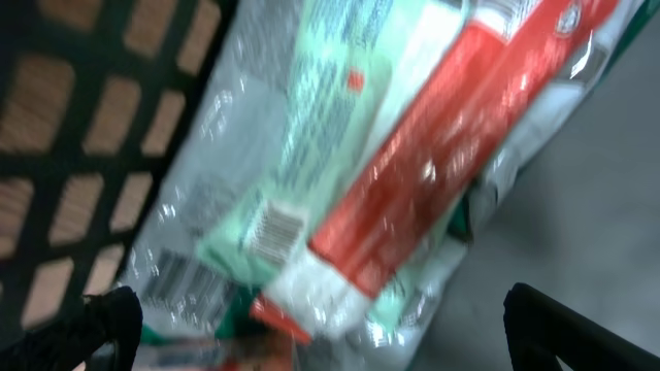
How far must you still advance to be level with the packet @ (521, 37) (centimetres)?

The packet @ (521, 37): 3.1 cm.

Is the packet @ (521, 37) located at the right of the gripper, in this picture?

Yes

